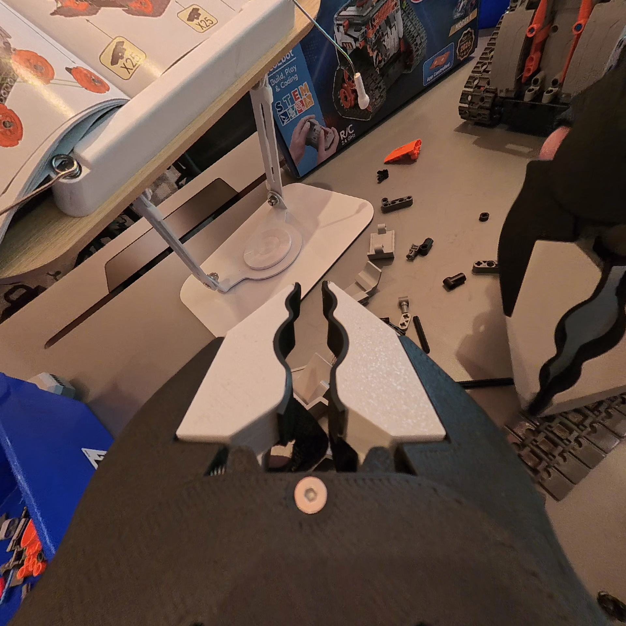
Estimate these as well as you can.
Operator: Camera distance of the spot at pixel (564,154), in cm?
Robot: 10.0cm
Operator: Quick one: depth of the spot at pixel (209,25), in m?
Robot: 0.162m
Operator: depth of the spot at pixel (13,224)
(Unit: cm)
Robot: 13.1cm
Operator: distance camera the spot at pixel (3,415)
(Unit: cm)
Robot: 17.8cm
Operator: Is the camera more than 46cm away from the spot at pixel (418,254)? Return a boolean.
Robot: false
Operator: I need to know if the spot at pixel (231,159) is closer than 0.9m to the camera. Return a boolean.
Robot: true
